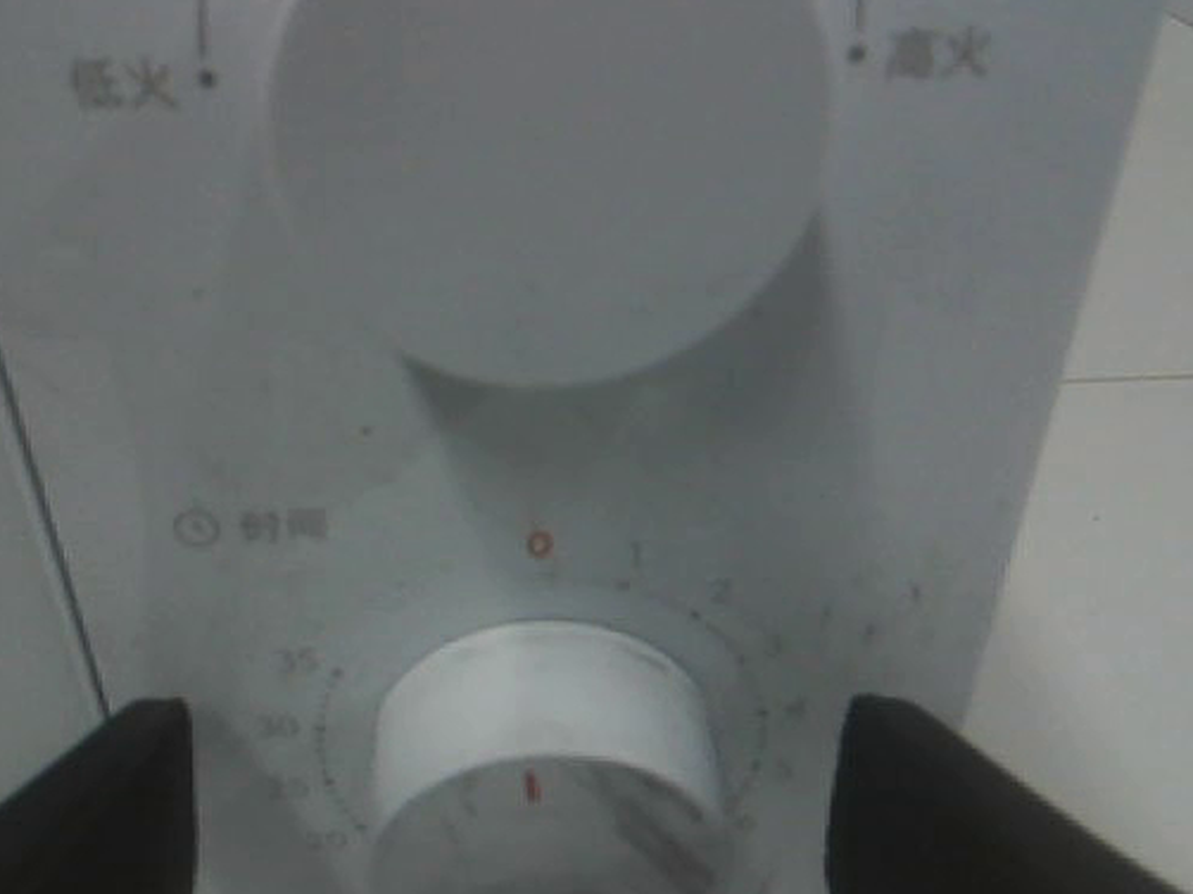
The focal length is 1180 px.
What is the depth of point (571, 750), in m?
0.109
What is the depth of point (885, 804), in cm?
10.6
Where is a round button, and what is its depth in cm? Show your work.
Pixel: (545, 158)
Opposite edges: (269, 167), (818, 167)
Apparent size = 818 - 269 = 549 px
Real size ≈ 3.5 cm
Depth = focal length · real size / apparent size = 1180 · 3.5 / 549 = 7.5 cm
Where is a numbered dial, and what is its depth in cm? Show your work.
Pixel: (550, 842)
Opposite edges: (374, 801), (721, 801)
Apparent size = 721 - 374 = 347 px
Real size ≈ 3.4 cm
Depth = focal length · real size / apparent size = 1180 · 3.4 / 347 = 11.6 cm
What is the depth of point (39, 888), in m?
0.083
